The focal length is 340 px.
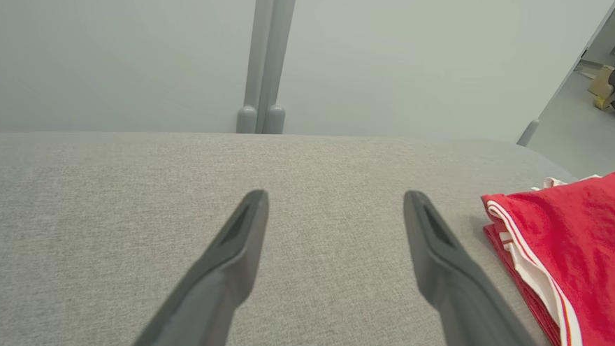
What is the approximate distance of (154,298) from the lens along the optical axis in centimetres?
19.9

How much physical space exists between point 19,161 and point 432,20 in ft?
2.377

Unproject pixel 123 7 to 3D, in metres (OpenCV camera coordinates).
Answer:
(-0.266, -0.241, 0.508)

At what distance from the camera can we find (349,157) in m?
0.373

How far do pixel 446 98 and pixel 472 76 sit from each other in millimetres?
81

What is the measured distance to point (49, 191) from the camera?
24.7cm

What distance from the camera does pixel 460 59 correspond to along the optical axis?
800 millimetres

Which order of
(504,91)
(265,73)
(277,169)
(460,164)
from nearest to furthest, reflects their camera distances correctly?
(277,169) < (460,164) < (265,73) < (504,91)

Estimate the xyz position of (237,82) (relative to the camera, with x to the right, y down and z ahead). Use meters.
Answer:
(-0.128, -0.168, 0.650)

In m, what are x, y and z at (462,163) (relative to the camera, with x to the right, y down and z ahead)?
(0.202, -0.013, 0.435)

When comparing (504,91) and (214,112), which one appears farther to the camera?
(504,91)

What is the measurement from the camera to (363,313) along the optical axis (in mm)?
221

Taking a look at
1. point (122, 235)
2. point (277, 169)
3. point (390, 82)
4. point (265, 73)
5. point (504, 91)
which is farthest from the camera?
point (504, 91)

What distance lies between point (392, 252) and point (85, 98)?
562mm

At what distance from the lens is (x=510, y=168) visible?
462mm

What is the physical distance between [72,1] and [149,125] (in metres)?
0.221

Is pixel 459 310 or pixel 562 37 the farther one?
pixel 562 37

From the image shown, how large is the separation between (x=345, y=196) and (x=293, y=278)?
4.22 inches

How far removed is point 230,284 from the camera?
0.081 meters

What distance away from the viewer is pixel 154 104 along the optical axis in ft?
2.053

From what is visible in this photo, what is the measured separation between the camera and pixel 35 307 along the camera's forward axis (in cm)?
18.1

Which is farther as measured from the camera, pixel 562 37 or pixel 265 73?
pixel 562 37

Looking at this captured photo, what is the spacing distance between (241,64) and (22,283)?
0.506m
